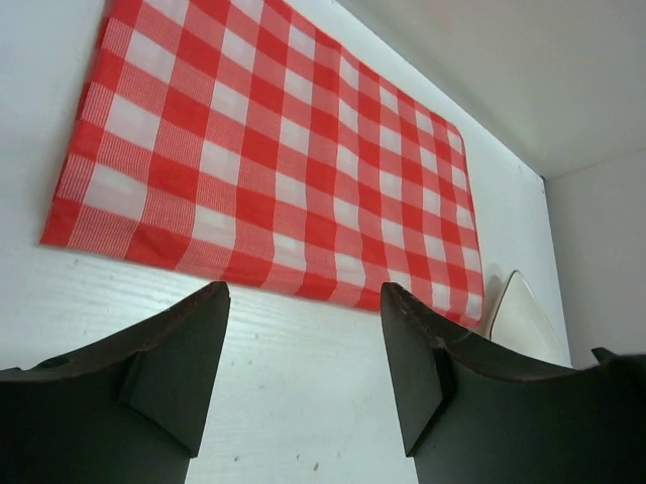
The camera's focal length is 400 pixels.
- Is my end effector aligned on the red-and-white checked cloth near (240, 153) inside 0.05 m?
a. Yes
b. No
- b
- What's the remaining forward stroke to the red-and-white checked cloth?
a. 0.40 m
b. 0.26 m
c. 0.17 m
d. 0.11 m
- c
